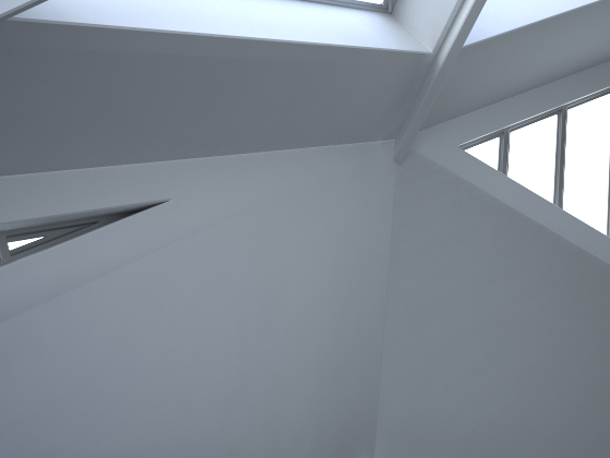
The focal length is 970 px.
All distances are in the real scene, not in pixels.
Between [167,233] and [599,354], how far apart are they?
982cm

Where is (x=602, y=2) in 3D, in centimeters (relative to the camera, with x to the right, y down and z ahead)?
(536, -409, 1706)

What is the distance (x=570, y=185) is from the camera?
19.1m

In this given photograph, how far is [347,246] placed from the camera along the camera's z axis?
15.8m

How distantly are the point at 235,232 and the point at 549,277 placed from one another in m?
7.45

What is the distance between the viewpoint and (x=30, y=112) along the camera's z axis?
9.75 meters

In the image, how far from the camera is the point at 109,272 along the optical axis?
36.3 feet

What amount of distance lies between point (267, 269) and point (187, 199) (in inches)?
75.7

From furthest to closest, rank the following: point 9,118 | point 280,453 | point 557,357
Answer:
point 557,357 > point 280,453 > point 9,118

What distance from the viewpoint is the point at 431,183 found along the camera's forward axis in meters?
17.5

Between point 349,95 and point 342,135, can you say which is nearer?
point 349,95

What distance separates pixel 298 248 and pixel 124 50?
17.1ft

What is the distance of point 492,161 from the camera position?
1865cm

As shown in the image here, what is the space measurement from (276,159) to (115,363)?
4.33 metres

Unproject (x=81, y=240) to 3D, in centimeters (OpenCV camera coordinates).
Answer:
(-242, 13, 1084)

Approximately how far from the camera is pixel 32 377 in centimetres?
1009

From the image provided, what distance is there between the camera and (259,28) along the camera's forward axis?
11.9 m

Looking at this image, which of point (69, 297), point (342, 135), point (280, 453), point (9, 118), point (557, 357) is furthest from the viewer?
point (557, 357)

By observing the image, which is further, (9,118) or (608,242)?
(608,242)

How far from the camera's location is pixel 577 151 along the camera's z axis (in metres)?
19.3

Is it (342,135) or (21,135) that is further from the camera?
(342,135)

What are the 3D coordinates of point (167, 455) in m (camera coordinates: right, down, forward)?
(-1.64, 2.73, 11.88)

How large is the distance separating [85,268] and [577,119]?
11959 mm
